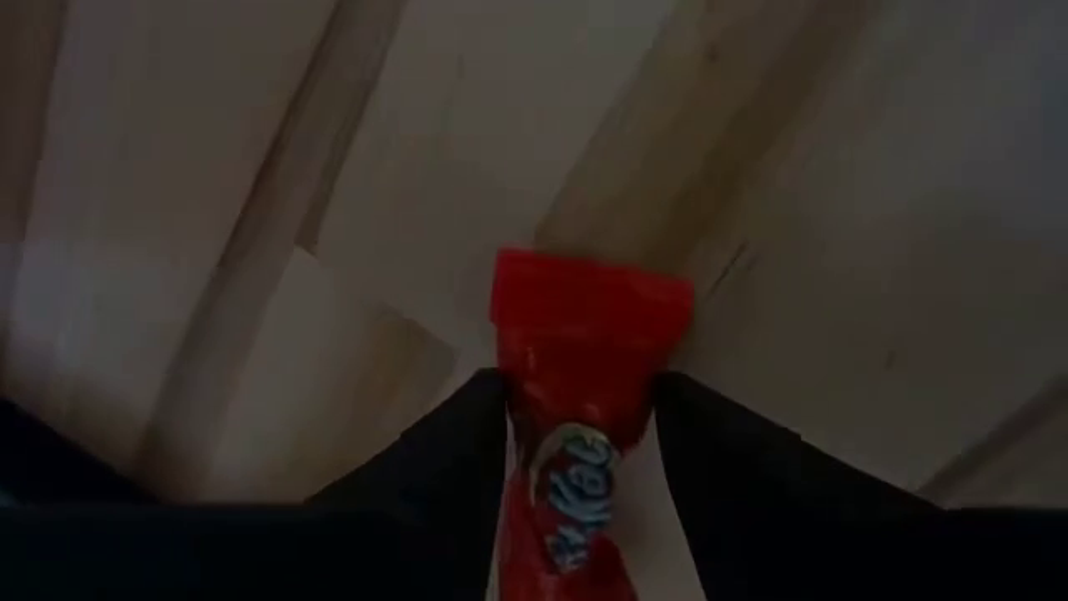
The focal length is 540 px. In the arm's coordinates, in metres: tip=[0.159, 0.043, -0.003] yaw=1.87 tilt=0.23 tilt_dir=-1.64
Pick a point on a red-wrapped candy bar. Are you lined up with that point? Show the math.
Red-wrapped candy bar: at (574, 436)
Spot straight below the gripper: (588, 399)
Offset right in the picture ≈ 0.000 m
Offset up in the picture ≈ 0.000 m
Picture right, in the arm's axes = (cos(yaw), sin(yaw)) = (cos(1.87), sin(1.87)) = (-0.295, 0.956)
Picture up, in the arm's axes = (-sin(yaw), cos(yaw)) = (-0.956, -0.295)
Move = offset right · picture right + offset up · picture up = 0.000 · (-0.295, 0.956) + 0.000 · (-0.956, -0.295) = (0.000, 0.000) m
New position = tip + move = (0.159, 0.043) + (0.000, 0.000) = (0.159, 0.043) m
Distance to move = √(0.000² + 0.000²) = 0.000 m
Lined up (within 0.02 m)? 0.000 < 0.02, so yes
